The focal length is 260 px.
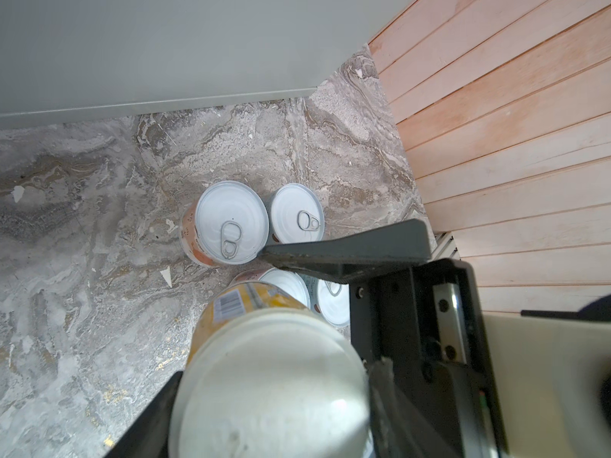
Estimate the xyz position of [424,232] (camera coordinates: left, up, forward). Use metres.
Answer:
(-0.056, -0.002, 0.131)

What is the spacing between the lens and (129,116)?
0.245 metres

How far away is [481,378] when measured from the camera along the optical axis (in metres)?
0.114

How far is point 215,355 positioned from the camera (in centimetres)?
7.2

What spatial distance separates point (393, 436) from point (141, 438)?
0.219ft

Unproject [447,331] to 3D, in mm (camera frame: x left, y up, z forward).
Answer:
(-66, -46, 129)

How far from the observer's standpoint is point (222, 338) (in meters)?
0.074

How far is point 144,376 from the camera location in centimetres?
21.8

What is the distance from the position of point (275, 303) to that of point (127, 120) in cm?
26.0

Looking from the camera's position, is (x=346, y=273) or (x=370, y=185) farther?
(x=370, y=185)

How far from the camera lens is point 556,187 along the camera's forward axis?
1.779 ft

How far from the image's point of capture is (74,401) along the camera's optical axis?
18.4cm

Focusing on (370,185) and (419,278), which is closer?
(419,278)

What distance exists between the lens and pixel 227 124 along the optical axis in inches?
12.51

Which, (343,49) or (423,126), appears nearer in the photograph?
(343,49)

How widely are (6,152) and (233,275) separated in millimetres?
219

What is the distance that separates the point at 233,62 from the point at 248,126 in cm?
9.3

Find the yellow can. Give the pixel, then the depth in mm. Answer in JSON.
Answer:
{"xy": [254, 313], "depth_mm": 81}
